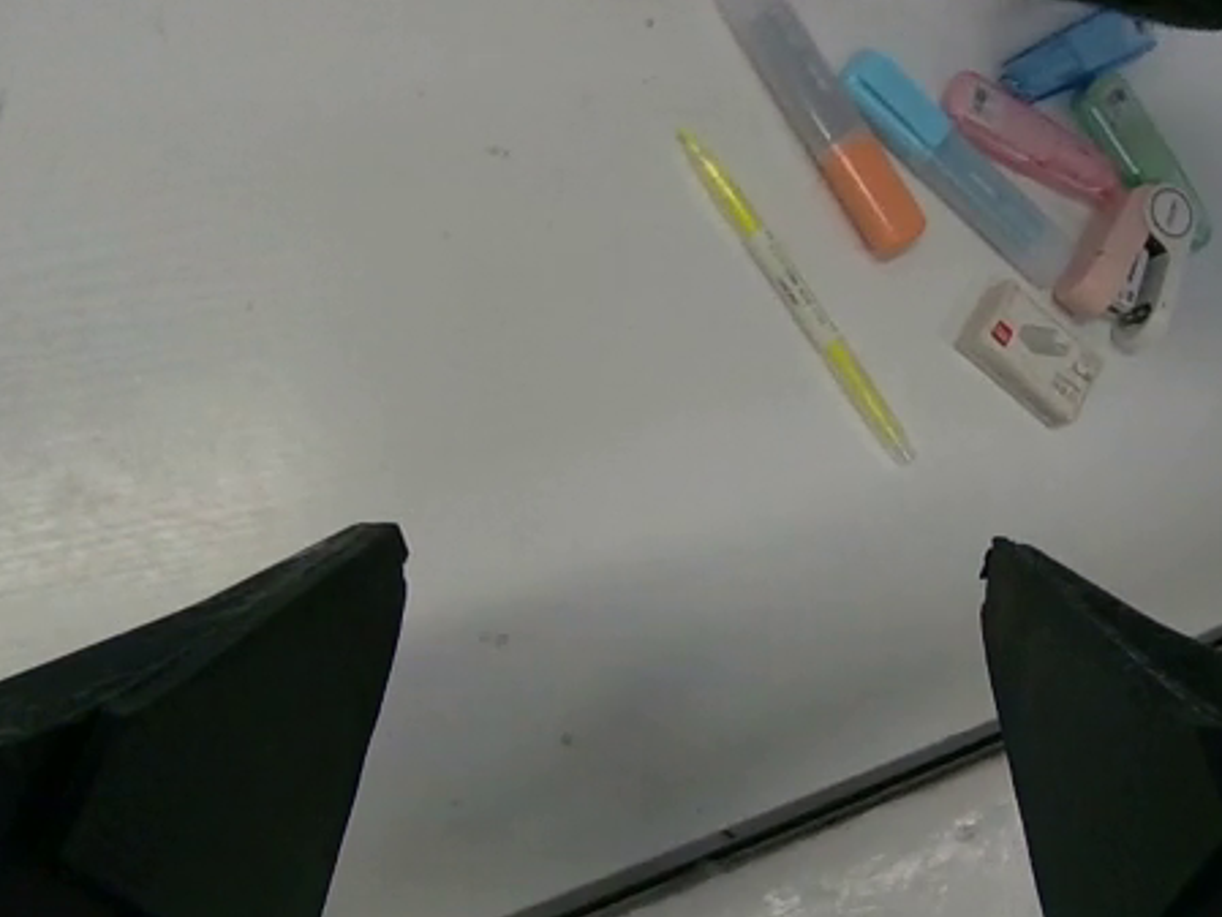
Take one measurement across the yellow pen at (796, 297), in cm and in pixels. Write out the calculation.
Real size ≈ 14.6 cm
Edges: (683, 131), (909, 462)
Size in pixels = √((909 − 683)² + (462 − 131)²) = 401 px
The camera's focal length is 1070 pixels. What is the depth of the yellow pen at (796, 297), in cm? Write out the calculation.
Distance from the camera = focal length × real size / size in pixels = 1070 × 14.6 / 401 = 39.0 cm
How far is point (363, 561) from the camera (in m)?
0.135
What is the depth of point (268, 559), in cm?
31.6
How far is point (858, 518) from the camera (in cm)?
38.9
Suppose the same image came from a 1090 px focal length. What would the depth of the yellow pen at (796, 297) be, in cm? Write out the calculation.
Distance from the camera = focal length × real size / size in pixels = 1090 × 14.6 / 401 = 39.7 cm
